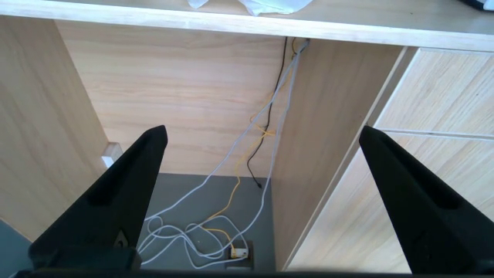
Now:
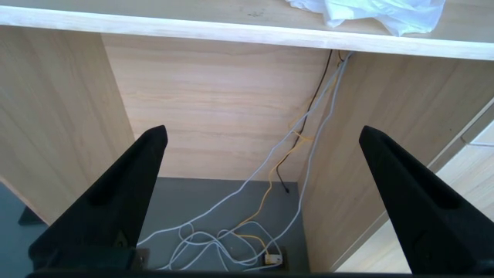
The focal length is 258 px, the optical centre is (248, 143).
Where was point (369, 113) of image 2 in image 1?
[314, 104]
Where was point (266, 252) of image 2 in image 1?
[231, 246]
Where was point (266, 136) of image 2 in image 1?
[233, 130]
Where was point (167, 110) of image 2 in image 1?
[133, 104]
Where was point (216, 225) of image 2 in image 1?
[185, 219]
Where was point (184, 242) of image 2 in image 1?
[152, 235]
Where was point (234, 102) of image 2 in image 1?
[197, 96]
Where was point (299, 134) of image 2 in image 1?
[262, 129]
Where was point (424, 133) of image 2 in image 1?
[345, 121]
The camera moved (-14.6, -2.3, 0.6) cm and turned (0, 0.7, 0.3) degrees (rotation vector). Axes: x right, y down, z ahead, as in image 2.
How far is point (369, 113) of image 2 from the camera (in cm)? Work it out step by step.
In image 1: (314, 104)
Lens distortion: small
Corrected for the turn = (314, 104) rotated by (0, -0.7, -0.3) degrees = (310, 104)
Shift in x = 310 - 369 = -59 px
Pixels from centre = 310 - 248 = 62 px
Depth = (focal length × move right - pixels from centre × move ahead) / shift = (258 × (-14.6) - 62 × 0.6) / (-59) = (-3766.8 - 37.2) / (-59) = -3804 / (-59) = 64.5 cm
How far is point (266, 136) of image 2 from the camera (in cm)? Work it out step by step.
In image 1: (233, 130)
Lens distortion: small
Corrected for the turn = (233, 130) rotated by (0, -0.7, -0.3) degrees = (230, 130)
Shift in x = 230 - 266 = -36 px
Pixels from centre = 230 - 248 = -18 px
Depth = (focal length × move right - pixels from centre × move ahead) / shift = (258 × (-14.6) - (-18) × 0.6) / (-36) = (-3766.8 - (-10.8)) / (-36) = -3756 / (-36) = 104.3 cm
